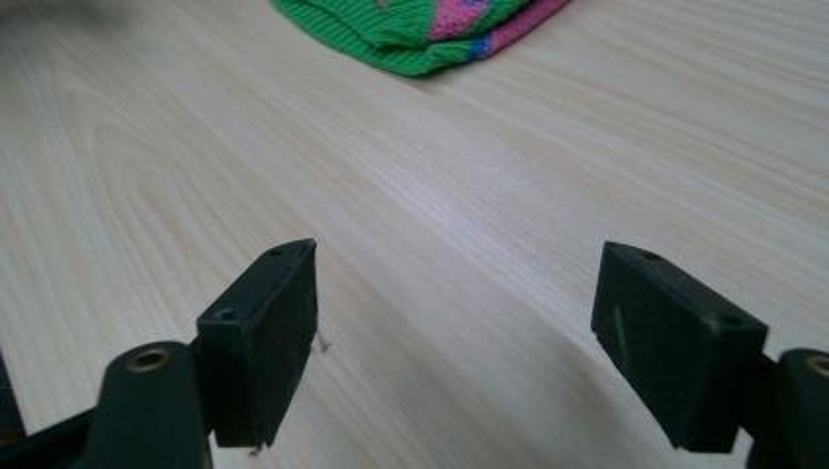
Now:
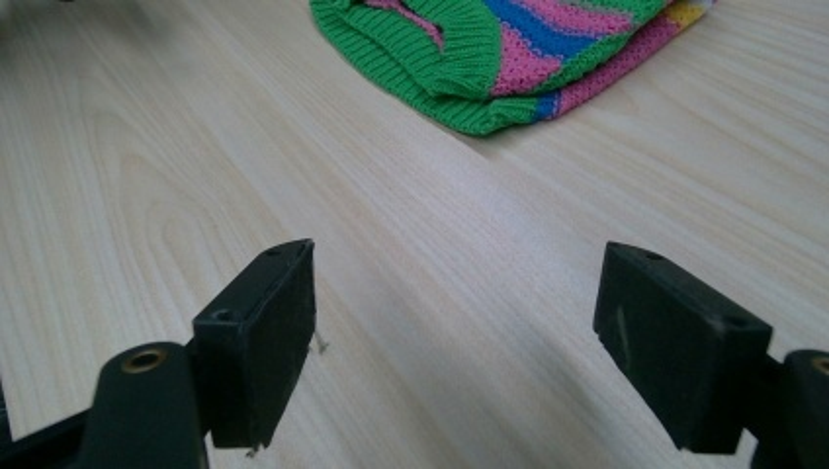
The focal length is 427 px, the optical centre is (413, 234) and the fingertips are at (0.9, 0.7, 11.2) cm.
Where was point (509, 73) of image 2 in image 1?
[443, 19]
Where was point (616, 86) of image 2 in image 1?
[541, 27]
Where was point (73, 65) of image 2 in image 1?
[44, 57]
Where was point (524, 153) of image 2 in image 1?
[464, 87]
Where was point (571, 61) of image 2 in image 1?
[496, 3]
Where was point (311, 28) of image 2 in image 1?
[269, 6]
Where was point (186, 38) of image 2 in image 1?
[150, 23]
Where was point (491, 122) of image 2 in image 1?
[429, 60]
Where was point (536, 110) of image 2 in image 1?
[470, 49]
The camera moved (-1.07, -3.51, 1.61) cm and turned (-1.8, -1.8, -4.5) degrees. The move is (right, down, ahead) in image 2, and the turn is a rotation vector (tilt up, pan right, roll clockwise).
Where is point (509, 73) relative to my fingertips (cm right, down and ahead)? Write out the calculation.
Same point in image 1: (443, 19)
Lens distortion: small
Without the rotation = (443, 19) rotated by (1.8, 1.8, 4.5) degrees = (475, 5)
Parallax in y = 5 - 73 = -68 px
Pixels from centre = 5 - 234 = -229 px
Depth = (focal length × move down - pixels from centre × move ahead) / parallax = (427 × (-3.51) - (-229) × 1.61) / (-68) = (-1498.77 - (-368.69)) / (-68) = -1130.08 / (-68) = 16.6 cm
Right of the camera = (x - centre x) × depth / focal length = (509 - 413) × 16.6 / 427 = 3.7 cm
Down from the camera = (y - centre y) × depth / focal length = (73 - 234) × 16.6 / 427 = -6.3 cm
From the fingertips = (right, down, depth) - fingertips = (3.7, -6.3, 16.6) - (0.9, 0.7, 11.2) = (2.8, -7.0, 5.4) cm
Between the fingers? no
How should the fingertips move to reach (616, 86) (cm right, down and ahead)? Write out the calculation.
Same point in image 1: (541, 27)
Lens distortion: small
Without the rotation = (541, 27) rotated by (1.8, 1.8, 4.5) degrees = (575, 19)
Parallax in y = 19 - 86 = -67 px
Pixels from centre = 19 - 234 = -215 px
Depth = (focal length × move down - pixels from centre × move ahead) / parallax = (427 × (-3.51) - (-215) × 1.61) / (-67) = (-1498.77 - (-346.15)) / (-67) = -1152.62 / (-67) = 17.2 cm
Right of the camera = (x - centre x) × depth / focal length = (616 - 413) × 17.2 / 427 = 8.2 cm
Down from the camera = (y - centre y) × depth / focal length = (86 - 234) × 17.2 / 427 = -6.0 cm
From the fingertips = (right, down, depth) - fingertips = (8.2, -6.0, 17.2) - (0.9, 0.7, 11.2) = (7.3, -6.7, 6.0) cm
Between the fingers? no
